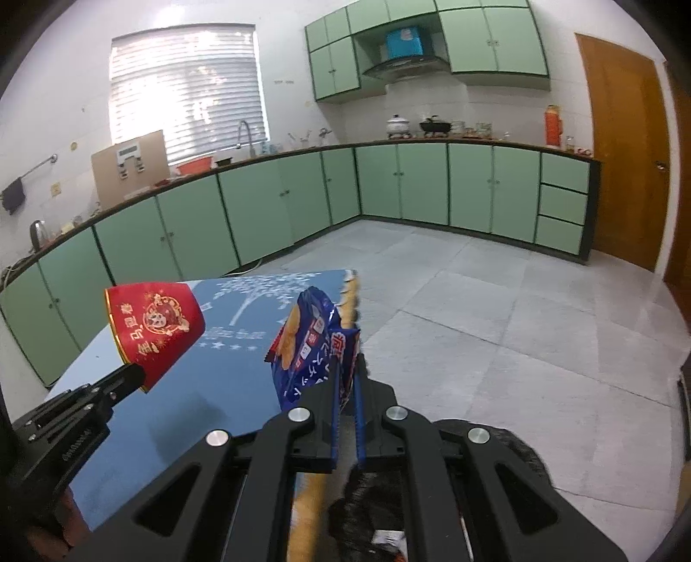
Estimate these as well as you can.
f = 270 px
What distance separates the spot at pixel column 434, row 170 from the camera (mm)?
1914 mm.
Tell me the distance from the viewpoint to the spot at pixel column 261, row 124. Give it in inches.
81.1 in.
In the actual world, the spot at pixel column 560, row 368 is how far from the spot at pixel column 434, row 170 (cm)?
174.8 cm.
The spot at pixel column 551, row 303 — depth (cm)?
109.8 cm.
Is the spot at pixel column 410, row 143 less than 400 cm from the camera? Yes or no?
Yes.
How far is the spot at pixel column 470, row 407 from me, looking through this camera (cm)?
73.3 cm.
